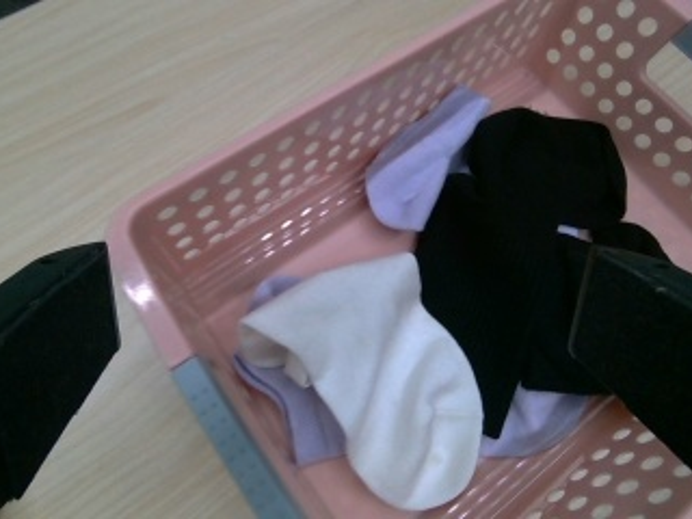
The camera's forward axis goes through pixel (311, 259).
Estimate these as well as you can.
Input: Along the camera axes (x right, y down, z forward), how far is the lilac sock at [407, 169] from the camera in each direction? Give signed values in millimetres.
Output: (53, -50, 261)
